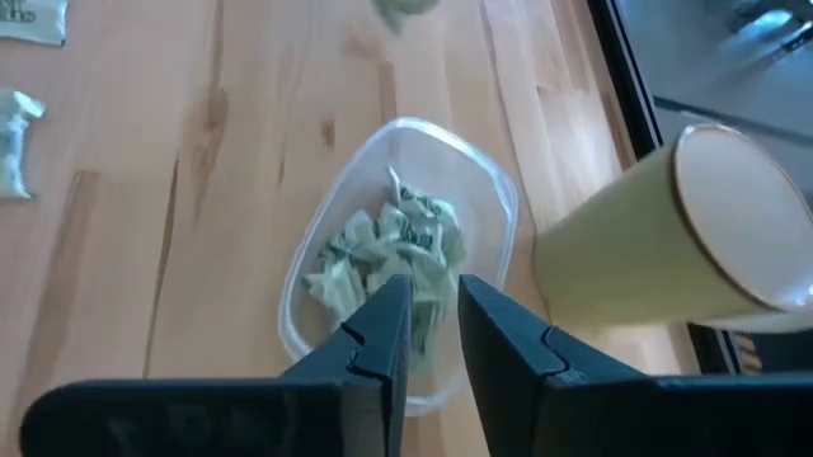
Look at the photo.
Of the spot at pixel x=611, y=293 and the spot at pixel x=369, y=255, the spot at pixel x=369, y=255 is lower.
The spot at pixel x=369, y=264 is 2 centimetres above the counter.
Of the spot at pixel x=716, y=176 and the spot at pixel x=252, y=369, the spot at pixel x=252, y=369 is lower.
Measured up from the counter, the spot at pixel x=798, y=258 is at 12 centimetres.
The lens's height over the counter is 22 centimetres.
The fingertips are 13 centimetres off the counter.
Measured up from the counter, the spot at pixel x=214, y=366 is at 0 centimetres.
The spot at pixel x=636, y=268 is 8 centimetres above the counter.
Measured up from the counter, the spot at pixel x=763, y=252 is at 12 centimetres.
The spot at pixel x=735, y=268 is 12 centimetres above the counter.
